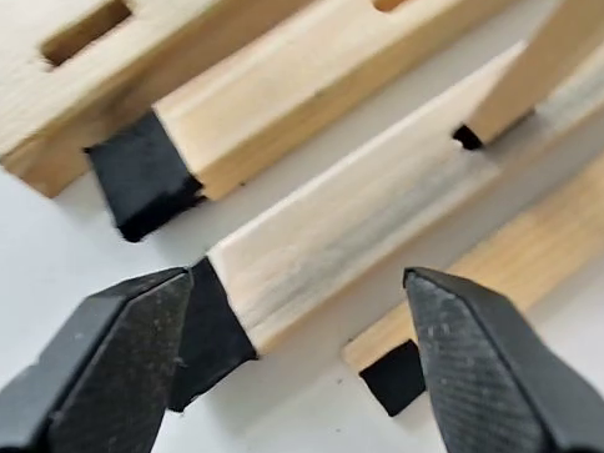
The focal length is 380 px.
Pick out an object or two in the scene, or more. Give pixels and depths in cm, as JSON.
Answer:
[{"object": "leg", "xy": [331, 230], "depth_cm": 11.7}]

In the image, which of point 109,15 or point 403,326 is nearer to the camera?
point 403,326

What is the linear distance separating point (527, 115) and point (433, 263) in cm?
5.6

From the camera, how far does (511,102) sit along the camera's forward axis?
105mm

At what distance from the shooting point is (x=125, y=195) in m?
0.127

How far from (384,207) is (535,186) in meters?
0.060

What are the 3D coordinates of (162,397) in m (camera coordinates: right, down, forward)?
(-0.030, 0.037, 0.081)

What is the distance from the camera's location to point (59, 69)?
0.135 metres

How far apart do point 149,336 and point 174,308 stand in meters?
0.013

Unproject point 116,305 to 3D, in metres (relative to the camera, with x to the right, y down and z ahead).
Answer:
(-0.034, 0.015, 0.070)

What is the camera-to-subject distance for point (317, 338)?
0.122 m

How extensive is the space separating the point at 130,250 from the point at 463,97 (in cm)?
12.6

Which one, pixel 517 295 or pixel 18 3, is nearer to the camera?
pixel 517 295

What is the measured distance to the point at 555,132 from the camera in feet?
0.400

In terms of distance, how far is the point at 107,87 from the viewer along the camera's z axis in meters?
0.134

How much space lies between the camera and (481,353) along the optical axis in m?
0.061

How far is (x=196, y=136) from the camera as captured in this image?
0.422ft
